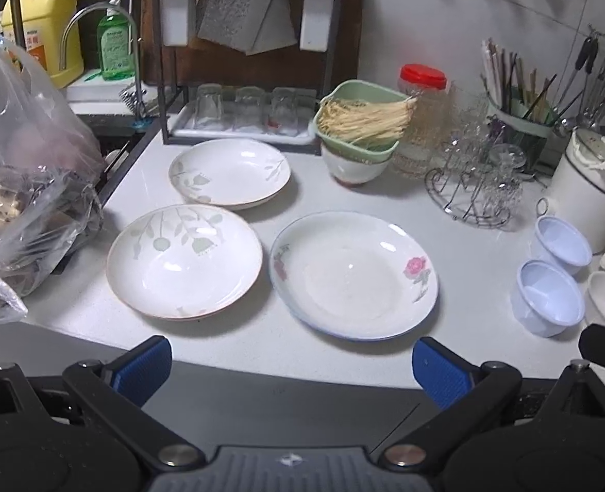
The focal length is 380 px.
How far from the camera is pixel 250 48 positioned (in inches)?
22.32

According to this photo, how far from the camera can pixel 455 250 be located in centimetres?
54.7

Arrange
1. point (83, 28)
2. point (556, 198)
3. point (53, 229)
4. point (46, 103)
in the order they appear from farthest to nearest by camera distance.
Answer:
point (83, 28), point (556, 198), point (46, 103), point (53, 229)

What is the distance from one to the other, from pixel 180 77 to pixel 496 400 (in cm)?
75.6

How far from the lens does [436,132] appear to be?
615 millimetres

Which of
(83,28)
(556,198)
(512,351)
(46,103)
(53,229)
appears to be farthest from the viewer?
(83,28)

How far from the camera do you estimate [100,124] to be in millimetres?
724

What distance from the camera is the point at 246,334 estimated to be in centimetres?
41.0

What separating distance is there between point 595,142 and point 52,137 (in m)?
0.917

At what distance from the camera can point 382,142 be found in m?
0.555

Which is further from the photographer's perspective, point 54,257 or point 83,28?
point 83,28

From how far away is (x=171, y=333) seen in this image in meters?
0.398

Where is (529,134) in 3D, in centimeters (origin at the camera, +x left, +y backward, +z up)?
(-46.3, -66.8, 22.7)

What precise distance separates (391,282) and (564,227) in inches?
14.60

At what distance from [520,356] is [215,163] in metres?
0.537

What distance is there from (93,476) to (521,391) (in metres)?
0.098

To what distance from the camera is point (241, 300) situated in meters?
0.442

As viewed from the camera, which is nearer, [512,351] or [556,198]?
[512,351]

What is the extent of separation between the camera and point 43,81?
508 millimetres

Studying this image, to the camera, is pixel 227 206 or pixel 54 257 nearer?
pixel 54 257

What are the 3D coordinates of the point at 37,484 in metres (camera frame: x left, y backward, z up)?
(0.043, -0.043, -0.039)

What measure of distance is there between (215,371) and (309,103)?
542 mm

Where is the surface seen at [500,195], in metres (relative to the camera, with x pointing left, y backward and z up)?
(-0.312, -0.552, 0.080)
